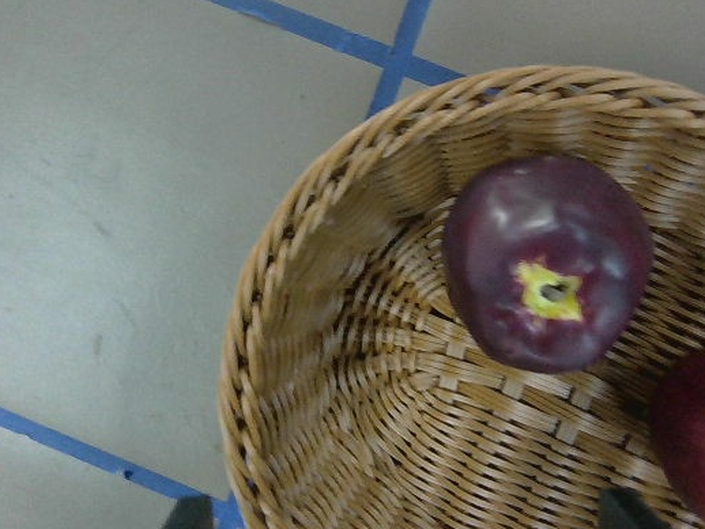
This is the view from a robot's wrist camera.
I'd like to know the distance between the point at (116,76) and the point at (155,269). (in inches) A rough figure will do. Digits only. 4
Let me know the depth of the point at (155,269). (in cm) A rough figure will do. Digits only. 31
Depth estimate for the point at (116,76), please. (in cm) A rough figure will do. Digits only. 30
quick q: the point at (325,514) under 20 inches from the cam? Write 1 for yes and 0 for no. 1
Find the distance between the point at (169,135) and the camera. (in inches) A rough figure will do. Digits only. 12
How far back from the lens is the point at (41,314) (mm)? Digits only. 319
